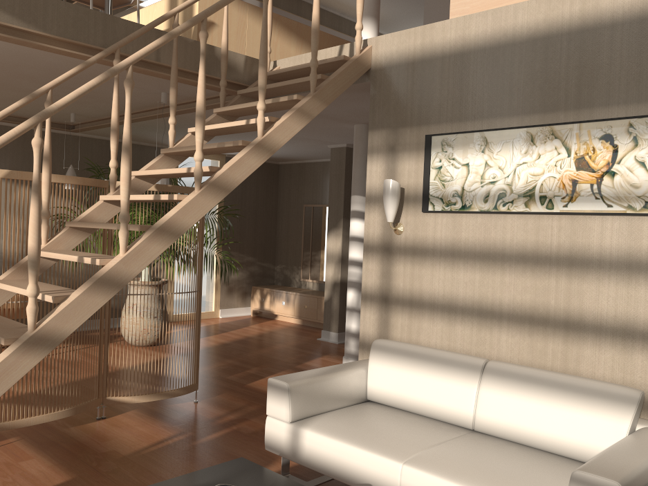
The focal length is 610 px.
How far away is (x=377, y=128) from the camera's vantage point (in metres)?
4.17

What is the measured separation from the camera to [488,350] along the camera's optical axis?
3590 mm

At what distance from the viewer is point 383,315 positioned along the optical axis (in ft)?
13.5

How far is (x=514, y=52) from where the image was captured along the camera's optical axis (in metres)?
3.50

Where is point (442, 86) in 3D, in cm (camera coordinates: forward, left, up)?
(383, -74, 97)

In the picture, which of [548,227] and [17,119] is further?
[17,119]

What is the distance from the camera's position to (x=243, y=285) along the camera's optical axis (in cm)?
933

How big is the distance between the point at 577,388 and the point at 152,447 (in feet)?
8.03

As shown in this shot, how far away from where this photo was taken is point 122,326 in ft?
21.7

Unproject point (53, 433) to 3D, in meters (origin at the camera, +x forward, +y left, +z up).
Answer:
(3.89, 1.73, -1.21)

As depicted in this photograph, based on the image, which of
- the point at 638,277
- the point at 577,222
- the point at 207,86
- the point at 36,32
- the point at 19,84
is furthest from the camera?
the point at 19,84

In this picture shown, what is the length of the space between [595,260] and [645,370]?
0.58m

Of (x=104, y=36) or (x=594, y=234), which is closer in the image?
(x=594, y=234)

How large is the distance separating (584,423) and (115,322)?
20.9 ft

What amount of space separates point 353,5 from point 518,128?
7.53 m

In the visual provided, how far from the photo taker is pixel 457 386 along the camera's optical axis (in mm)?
3179

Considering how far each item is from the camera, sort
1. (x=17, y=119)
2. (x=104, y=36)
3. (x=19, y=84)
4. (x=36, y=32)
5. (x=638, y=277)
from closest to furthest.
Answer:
(x=638, y=277) → (x=36, y=32) → (x=104, y=36) → (x=19, y=84) → (x=17, y=119)

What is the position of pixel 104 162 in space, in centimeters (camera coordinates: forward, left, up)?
(761, 274, 100)

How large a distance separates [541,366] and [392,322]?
102cm

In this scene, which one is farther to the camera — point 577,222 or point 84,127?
point 84,127

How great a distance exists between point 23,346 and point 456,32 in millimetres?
2953

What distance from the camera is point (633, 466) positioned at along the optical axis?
220 centimetres

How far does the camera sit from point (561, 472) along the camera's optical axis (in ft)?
8.48
